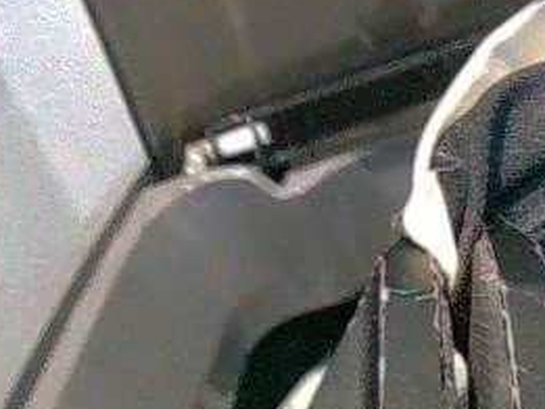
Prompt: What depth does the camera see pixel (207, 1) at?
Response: 40.5 centimetres

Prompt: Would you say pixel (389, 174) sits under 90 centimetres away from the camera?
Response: Yes

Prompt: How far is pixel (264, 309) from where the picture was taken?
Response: 40.3 centimetres

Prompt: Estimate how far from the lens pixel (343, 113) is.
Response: 40.4 centimetres

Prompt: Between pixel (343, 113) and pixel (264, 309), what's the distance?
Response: 10.1 centimetres

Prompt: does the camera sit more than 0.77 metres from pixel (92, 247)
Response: No

